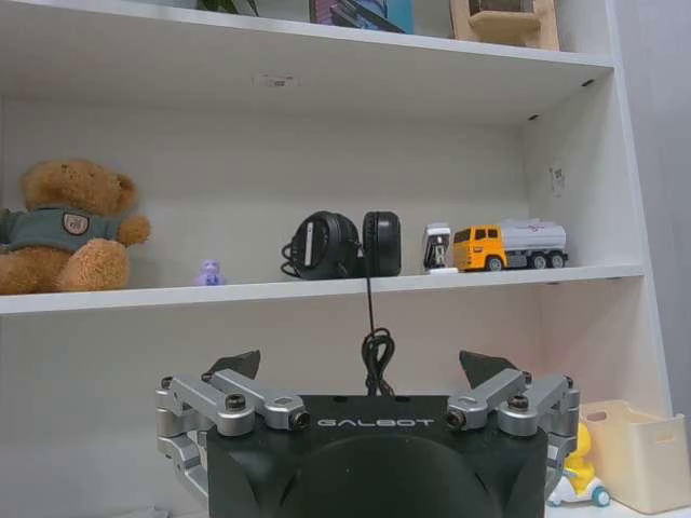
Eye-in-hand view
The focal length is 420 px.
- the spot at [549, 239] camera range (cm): 74.0
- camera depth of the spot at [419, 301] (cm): 80.9
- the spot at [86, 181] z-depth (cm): 59.1
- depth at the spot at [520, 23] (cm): 73.5
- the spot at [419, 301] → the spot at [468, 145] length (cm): 34.5
